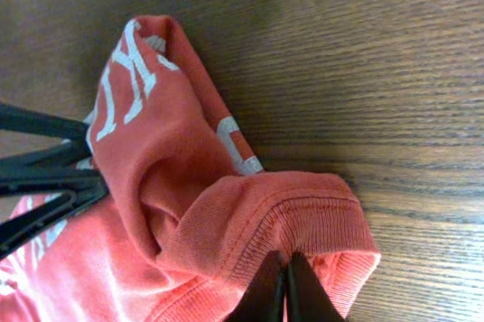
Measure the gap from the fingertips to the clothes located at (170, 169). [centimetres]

Around 5.5 centimetres

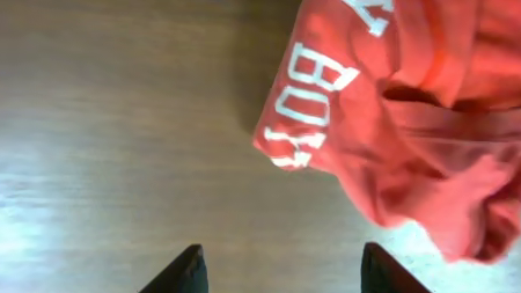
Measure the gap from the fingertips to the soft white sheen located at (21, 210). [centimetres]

Around 24.6 centimetres

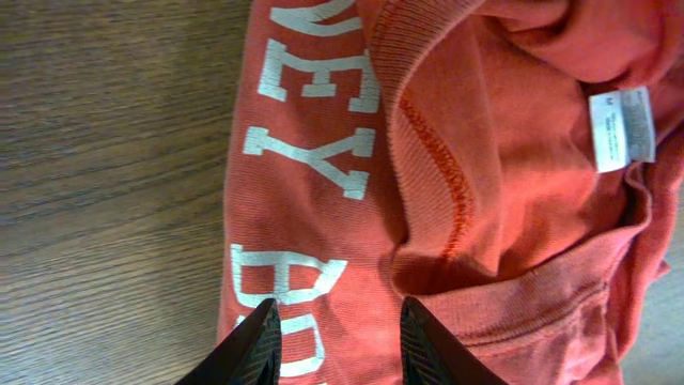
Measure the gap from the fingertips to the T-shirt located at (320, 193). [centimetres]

Around 3.7 centimetres

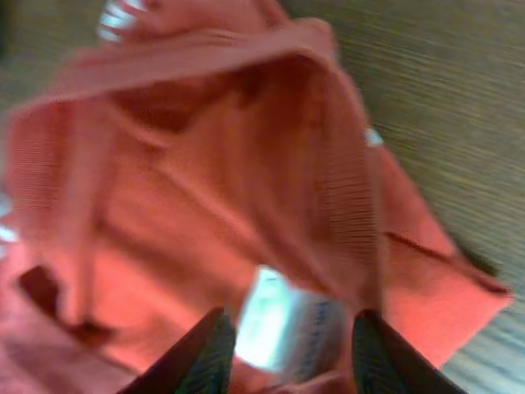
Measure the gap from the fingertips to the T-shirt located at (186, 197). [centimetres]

Around 6.2 centimetres

